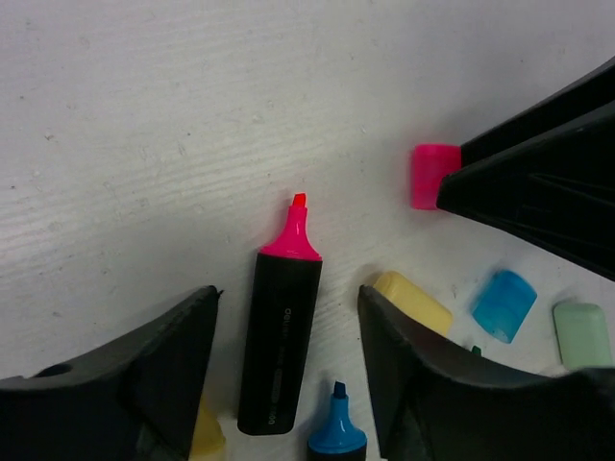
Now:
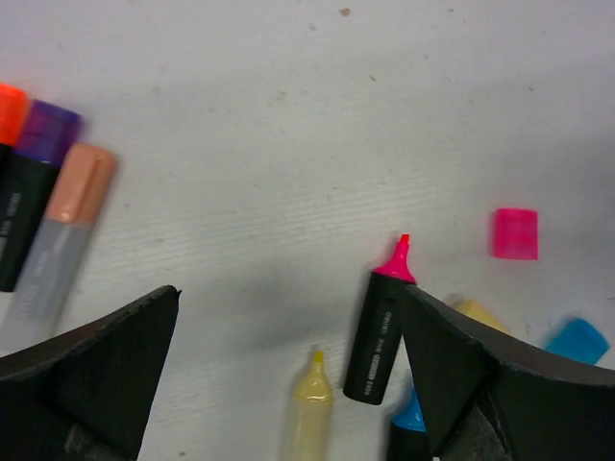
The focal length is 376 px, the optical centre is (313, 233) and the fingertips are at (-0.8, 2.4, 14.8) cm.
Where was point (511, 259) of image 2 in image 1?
[432, 210]
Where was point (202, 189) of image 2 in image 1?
out of view
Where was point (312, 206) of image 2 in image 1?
[156, 164]
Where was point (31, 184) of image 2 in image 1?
out of view
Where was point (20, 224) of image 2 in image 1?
out of view
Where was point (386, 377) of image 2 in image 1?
[296, 392]
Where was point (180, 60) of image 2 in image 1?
out of view
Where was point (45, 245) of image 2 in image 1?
out of view
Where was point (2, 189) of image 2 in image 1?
out of view
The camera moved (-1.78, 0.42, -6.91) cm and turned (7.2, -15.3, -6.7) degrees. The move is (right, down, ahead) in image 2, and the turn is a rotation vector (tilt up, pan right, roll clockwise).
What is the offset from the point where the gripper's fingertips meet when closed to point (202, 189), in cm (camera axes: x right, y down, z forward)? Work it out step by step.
Same point in image 1: out of view, so can't triangulate
Depth: about 22.1 cm
Right of the camera = (x - centre x) * depth / focal length = (202 - 313) * 22.1 / 376 = -6.5 cm
Down from the camera = (y - centre y) * depth / focal length = (189 - 233) * 22.1 / 376 = -2.6 cm
From the fingertips = (right, down, depth) - fingertips = (-6.5, -2.6, 22.1) - (-0.8, 2.4, 14.8) = (-5.7, -5.0, 7.3) cm
Between the fingers? no
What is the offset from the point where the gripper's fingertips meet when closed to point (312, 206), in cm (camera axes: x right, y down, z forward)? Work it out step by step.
Same point in image 1: (156, 164)
Lens distortion: small
Corrected for the turn = (156, 164) rotated by (-7.2, 15.3, 6.7) degrees = (271, 204)
Parallax in x = 271 - 312 = -41 px
Pixels from centre = 271 - 313 = -42 px
Depth = (focal length * move right - pixels from centre * move ahead) / parallax = (376 * (-1.78) - (-42) * (-6.91)) / (-41) = (-669.28 - 290.22) / (-41) = -959.5 / (-41) = 23.4 cm
Right of the camera = (x - centre x) * depth / focal length = (312 - 313) * 23.4 / 376 = -0.1 cm
Down from the camera = (y - centre y) * depth / focal length = (206 - 233) * 23.4 / 376 = -1.7 cm
From the fingertips = (right, down, depth) - fingertips = (-0.1, -1.7, 23.4) - (-0.8, 2.4, 14.8) = (0.7, -4.1, 8.6) cm
Between the fingers? no
